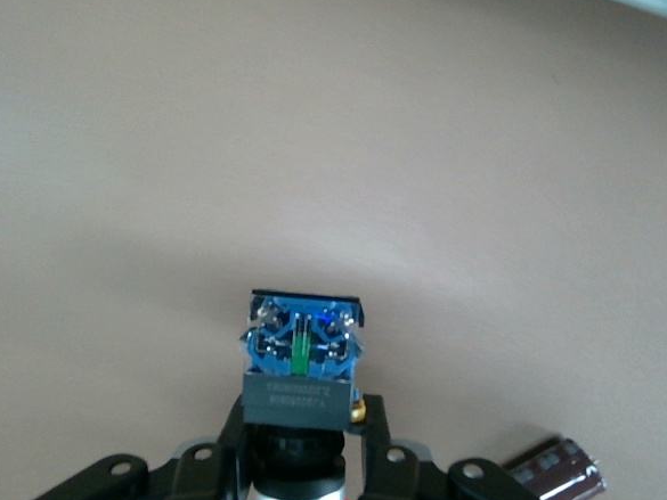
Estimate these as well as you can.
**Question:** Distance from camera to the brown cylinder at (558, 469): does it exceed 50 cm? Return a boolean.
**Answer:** false

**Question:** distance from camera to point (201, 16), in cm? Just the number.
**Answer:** 26.5

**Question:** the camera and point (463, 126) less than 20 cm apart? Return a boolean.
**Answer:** false

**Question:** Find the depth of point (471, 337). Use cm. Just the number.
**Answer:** 24.9

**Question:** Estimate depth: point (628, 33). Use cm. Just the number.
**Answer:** 25.6

